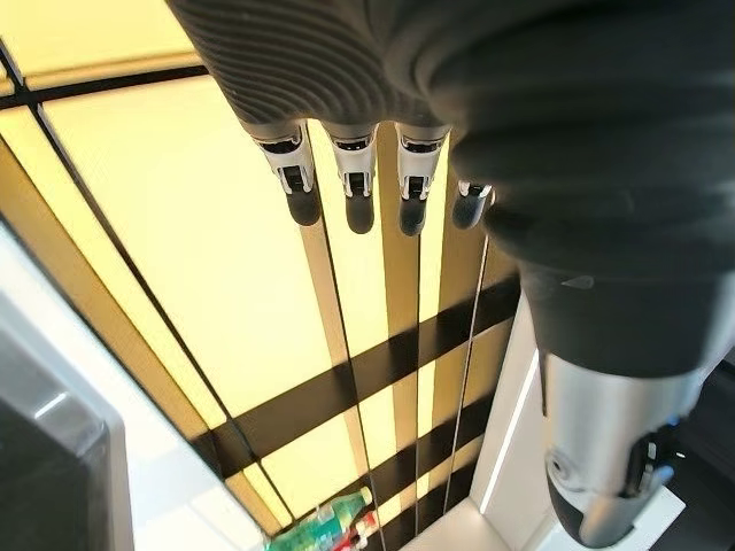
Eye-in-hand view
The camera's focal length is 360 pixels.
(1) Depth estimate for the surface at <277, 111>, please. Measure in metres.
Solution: about 0.090 m
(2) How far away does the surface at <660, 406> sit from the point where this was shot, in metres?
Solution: about 0.077 m
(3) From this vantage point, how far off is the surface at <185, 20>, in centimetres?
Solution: about 6.9 cm
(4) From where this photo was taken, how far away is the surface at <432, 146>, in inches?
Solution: about 5.4 in
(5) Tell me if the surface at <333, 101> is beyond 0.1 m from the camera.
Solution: no
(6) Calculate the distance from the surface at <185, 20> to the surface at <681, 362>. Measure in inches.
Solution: about 4.5 in
